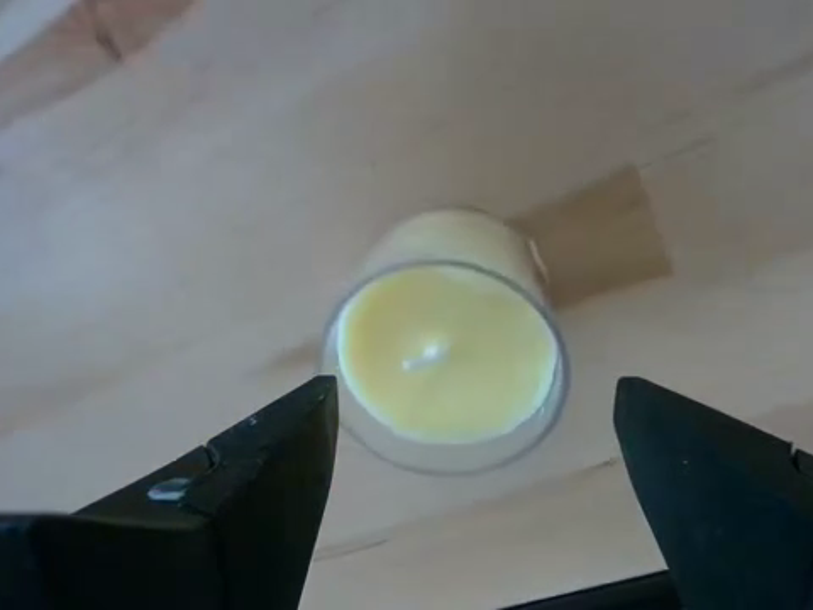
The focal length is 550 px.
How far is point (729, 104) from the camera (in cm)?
12.2
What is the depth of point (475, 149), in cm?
13.2
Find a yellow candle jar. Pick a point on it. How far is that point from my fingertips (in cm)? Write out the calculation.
Where the fingertips would meet: pixel (474, 405), depth ≈ 11.0 cm
Yellow candle jar: pixel (444, 356), depth ≈ 12.0 cm
Ahead = object depth - fingertip depth = 12.0 - 11.0 = 1.0 cm
Right of the fingertips ≈ -0.5 cm
Down from the fingertips ≈ -0.9 cm
Straight-line distance = sqrt(ahead^2 + right^2 + down^2) = sqrt(1.0^2 + (-0.5)^2 + (-0.9)^2) = 1.4 cm
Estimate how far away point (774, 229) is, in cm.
13.2
